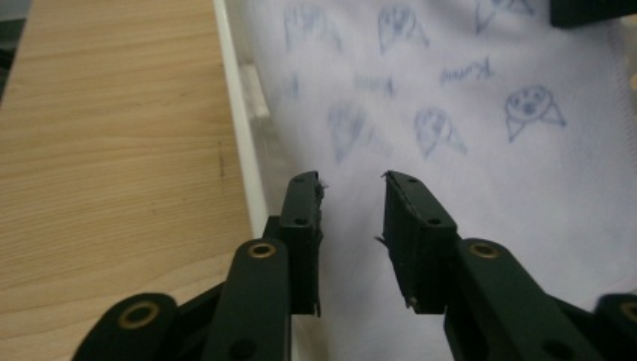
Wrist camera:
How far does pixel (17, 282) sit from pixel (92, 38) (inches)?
8.5
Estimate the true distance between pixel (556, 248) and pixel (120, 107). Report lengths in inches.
11.8
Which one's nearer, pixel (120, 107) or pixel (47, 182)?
pixel (47, 182)
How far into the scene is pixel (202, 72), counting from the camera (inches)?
10.5
